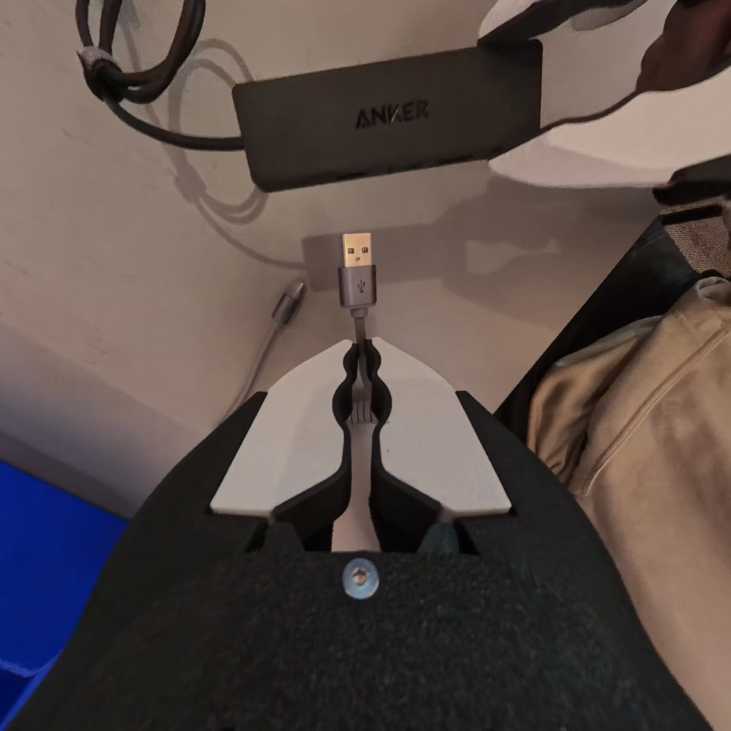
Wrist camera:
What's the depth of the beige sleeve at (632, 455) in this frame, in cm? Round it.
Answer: 31 cm or so.
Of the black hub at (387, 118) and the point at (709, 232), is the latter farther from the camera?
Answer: Yes
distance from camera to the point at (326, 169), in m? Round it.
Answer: Somewhere near 0.11 m.
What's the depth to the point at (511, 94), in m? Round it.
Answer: It's 0.11 m away.
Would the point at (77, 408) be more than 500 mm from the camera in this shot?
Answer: No
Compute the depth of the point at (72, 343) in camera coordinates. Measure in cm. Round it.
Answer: About 21 cm from the camera.
